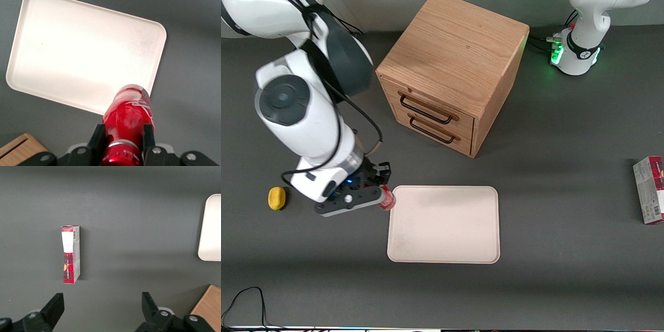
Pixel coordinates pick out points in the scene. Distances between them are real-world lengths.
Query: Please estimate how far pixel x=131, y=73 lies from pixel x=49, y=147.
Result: Measured point to point, pixel x=131, y=73 and pixel x=49, y=147 are 12.1 inches apart.
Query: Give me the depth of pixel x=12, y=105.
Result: The estimated depth of pixel x=12, y=105 from the camera is 22.8 inches.
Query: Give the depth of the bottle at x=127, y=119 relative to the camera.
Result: The bottle at x=127, y=119 appears at a camera distance of 6.5 inches.
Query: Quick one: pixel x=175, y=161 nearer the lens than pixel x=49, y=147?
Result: Yes
